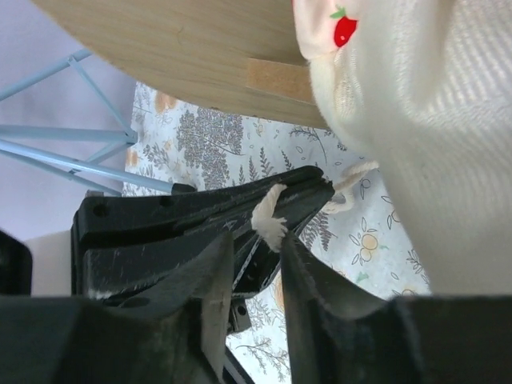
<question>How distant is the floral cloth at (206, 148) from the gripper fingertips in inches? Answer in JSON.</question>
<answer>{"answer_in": 11.3}</answer>
